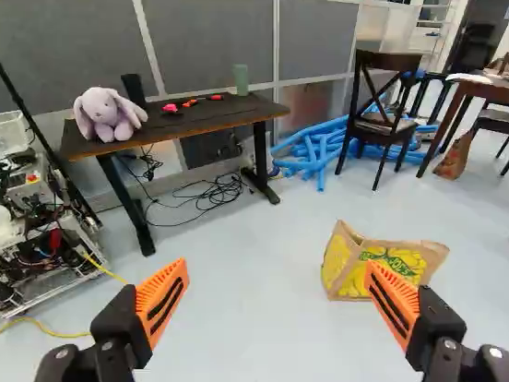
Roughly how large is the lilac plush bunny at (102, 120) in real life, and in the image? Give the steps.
True size ≈ 20.9 cm
Edges: (90, 139), (120, 96)
Apparent size = √((120 − 90)² + (139 − 96)²) = 52 px
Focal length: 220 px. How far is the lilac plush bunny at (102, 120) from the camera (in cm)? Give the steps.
Depth = focal length × true size ÷ apparent size = 220 × 20.9 ÷ 52 = 88.4 cm
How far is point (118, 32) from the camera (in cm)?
117.2
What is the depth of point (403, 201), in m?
1.679
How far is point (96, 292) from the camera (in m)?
1.086
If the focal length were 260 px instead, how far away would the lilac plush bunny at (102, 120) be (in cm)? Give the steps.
Depth = focal length × true size ÷ apparent size = 260 × 20.9 ÷ 52 = 104.5 cm
